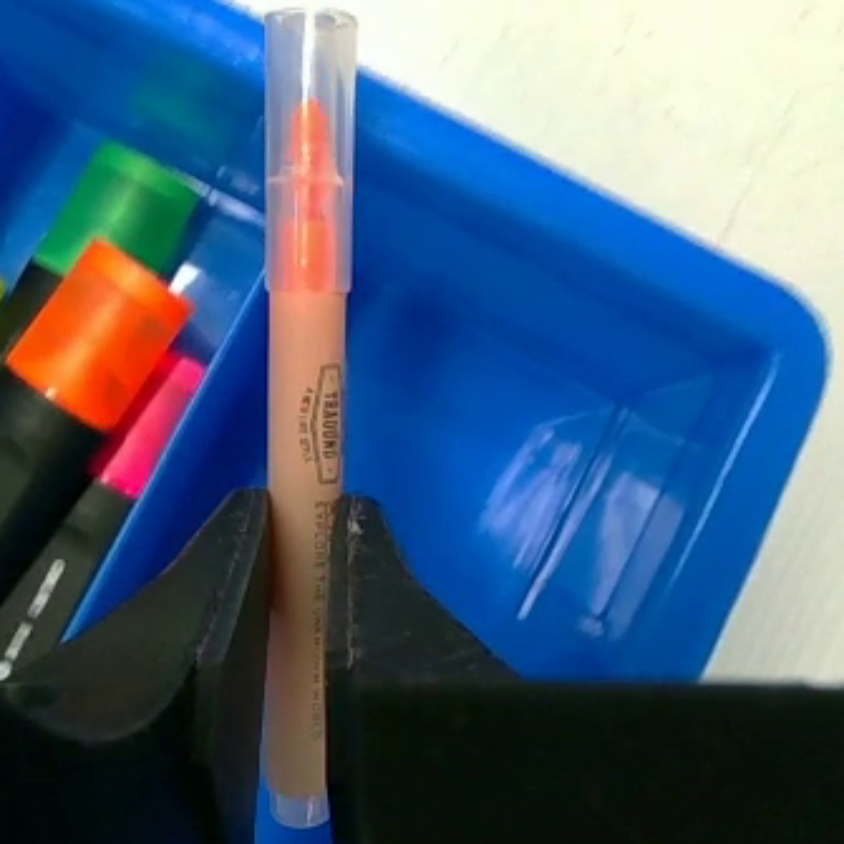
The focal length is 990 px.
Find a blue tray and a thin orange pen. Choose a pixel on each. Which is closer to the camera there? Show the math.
Blue tray: at (588, 396), depth ~ 23.5 cm
Thin orange pen: at (306, 44), depth ~ 13.7 cm
Depths: 13.7 < 23.5
Answer: thin orange pen
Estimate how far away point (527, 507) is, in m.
0.234
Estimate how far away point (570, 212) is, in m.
0.160
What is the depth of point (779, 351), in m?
0.158
